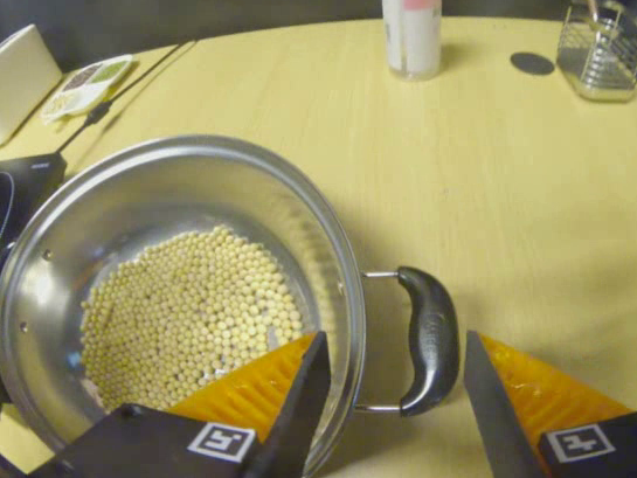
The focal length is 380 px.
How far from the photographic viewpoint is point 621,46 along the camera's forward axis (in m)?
0.231

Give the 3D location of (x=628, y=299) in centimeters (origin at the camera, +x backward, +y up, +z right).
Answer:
(-19.1, -5.9, 20.6)

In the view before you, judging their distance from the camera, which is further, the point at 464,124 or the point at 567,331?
the point at 464,124

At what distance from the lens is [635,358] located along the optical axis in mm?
170

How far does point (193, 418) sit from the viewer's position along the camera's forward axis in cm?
8.6

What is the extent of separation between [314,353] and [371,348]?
102 mm

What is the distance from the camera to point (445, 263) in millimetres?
245

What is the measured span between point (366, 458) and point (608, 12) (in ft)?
1.700

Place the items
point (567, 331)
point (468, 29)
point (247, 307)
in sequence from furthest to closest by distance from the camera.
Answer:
point (468, 29)
point (247, 307)
point (567, 331)

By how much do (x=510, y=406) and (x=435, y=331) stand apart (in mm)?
63

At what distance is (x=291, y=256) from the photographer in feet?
0.824

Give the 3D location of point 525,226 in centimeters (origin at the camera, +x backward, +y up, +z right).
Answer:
(-24.3, 0.7, 14.9)

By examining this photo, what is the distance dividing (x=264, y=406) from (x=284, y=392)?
0.034 feet

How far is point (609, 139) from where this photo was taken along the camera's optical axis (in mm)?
261

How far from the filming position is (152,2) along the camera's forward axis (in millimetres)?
458

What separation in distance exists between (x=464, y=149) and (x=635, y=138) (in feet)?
0.598

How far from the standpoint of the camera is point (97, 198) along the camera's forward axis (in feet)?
0.846

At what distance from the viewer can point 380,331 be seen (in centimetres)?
23.3

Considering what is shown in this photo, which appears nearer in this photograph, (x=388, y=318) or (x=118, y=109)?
(x=388, y=318)

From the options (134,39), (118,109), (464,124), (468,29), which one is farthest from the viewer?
(134,39)

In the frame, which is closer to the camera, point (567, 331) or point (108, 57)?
point (567, 331)

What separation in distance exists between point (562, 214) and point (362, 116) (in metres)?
0.212

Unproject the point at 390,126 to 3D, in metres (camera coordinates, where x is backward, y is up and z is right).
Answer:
(-0.327, 0.117, 0.065)
